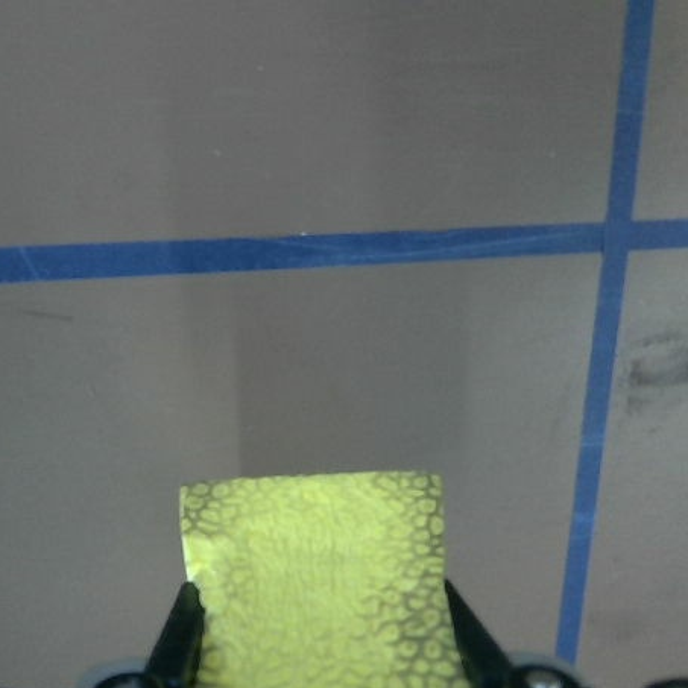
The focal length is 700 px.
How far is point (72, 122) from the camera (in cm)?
19.0
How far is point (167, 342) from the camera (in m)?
0.211
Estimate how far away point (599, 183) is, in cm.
22.9
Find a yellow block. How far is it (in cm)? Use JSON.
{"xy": [316, 570], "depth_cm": 13.9}
